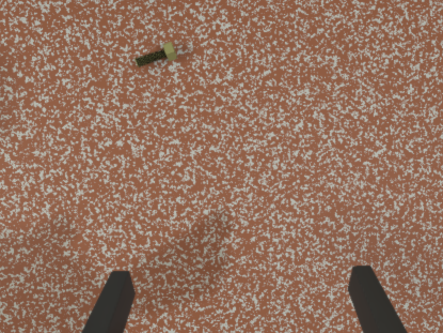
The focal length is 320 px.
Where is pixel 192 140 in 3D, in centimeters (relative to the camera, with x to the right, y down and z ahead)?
(-1.7, -1.6, 20.2)

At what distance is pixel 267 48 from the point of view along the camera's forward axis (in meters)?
0.202

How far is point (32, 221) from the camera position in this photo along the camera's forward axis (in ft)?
0.661

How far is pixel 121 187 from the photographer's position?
7.94 inches

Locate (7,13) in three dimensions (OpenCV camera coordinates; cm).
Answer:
(-12.6, -9.0, 20.1)

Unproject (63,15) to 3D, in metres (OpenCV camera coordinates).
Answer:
(-0.094, -0.090, 0.201)

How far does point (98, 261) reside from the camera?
20.2 centimetres

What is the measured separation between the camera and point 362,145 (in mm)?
202

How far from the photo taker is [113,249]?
0.202 metres

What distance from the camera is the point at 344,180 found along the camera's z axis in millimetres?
202

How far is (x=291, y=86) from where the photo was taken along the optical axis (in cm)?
20.2

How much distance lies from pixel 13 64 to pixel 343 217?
221 millimetres

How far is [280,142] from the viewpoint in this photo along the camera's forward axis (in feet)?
0.662
